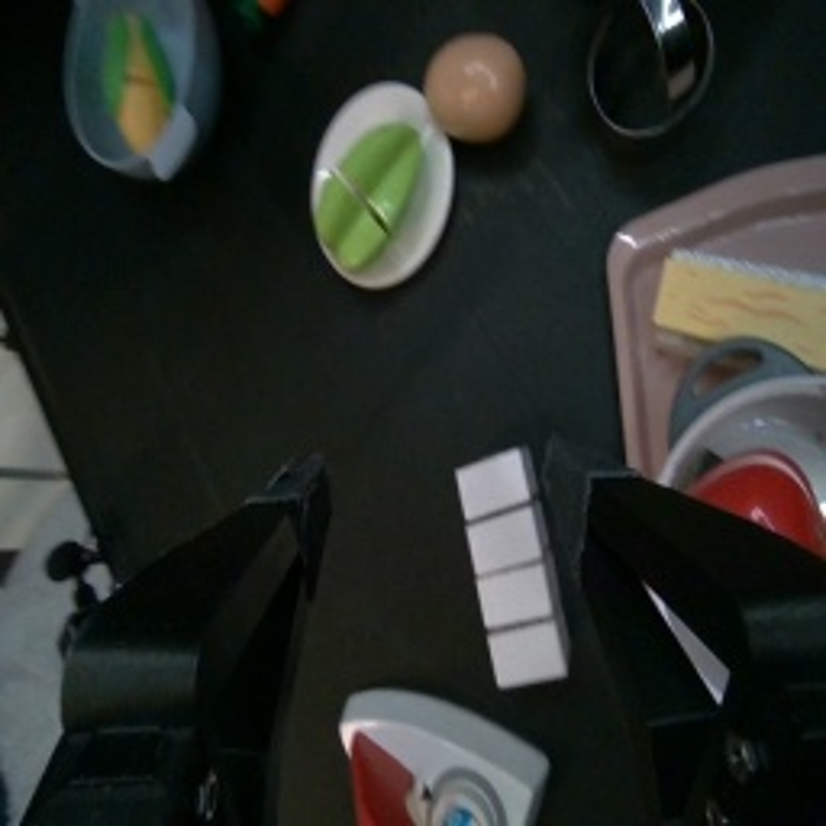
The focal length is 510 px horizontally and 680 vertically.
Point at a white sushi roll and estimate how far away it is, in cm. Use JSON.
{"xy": [517, 575], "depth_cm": 27.2}
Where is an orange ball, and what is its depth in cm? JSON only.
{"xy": [479, 85], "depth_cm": 30.2}
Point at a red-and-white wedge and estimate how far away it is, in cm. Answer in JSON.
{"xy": [453, 775], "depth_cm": 28.7}
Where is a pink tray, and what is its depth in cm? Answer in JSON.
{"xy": [724, 233], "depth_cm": 27.5}
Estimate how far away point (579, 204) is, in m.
0.30
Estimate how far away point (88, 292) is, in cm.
45.5
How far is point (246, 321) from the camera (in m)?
0.39
